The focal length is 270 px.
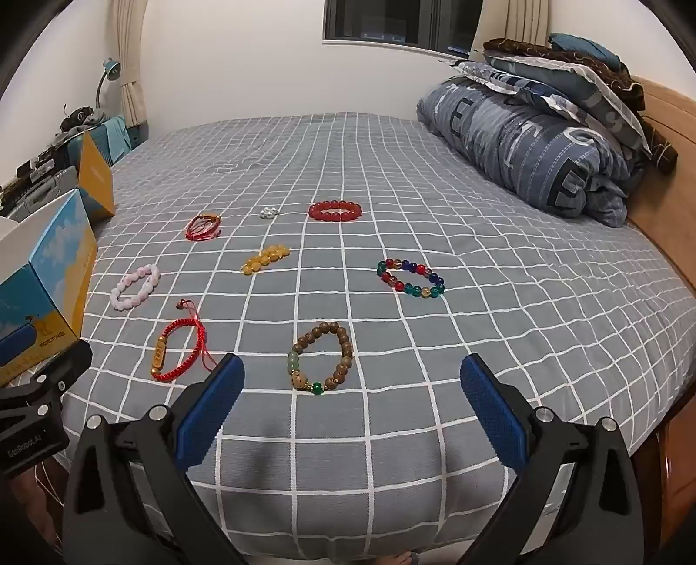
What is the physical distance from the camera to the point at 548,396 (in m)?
0.170

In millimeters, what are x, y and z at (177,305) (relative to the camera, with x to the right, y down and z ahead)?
(-182, 23, 230)

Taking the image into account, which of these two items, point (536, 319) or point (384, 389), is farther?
point (536, 319)

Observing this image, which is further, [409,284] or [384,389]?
[409,284]

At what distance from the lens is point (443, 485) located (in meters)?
0.127

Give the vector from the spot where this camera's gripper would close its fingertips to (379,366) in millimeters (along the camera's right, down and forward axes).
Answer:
(18, 29, 73)

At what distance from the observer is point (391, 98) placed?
3.395 ft

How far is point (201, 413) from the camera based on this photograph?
69 mm

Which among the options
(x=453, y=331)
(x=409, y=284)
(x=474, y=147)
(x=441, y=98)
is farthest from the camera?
(x=441, y=98)

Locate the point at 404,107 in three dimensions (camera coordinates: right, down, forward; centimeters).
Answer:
(23.6, -83.6, 106.6)

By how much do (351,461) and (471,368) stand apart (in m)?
0.101

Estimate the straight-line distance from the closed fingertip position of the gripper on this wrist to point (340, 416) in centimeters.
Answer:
6.6

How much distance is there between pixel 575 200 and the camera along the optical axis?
1.387 feet

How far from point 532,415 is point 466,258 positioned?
0.289m

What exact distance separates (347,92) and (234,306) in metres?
1.183

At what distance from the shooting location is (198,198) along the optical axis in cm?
45.8

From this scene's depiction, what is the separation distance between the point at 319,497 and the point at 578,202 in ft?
2.238

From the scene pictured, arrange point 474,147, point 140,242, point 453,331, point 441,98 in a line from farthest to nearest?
point 441,98 > point 474,147 > point 140,242 > point 453,331

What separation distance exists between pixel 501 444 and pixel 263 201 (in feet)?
1.544

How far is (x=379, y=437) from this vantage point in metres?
0.155

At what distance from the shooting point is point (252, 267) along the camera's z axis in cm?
28.3

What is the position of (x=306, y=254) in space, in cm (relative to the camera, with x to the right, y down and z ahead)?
(-5.7, -3.4, 31.2)

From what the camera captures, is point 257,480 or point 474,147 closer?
point 257,480

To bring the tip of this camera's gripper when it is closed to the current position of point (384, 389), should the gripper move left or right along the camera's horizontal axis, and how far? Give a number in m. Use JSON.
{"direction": "right", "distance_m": 0.020}

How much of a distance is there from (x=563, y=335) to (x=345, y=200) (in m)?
0.392

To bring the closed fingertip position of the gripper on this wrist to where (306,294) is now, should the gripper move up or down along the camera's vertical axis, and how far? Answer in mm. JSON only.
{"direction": "up", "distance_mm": 25}

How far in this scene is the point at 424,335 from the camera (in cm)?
23.1
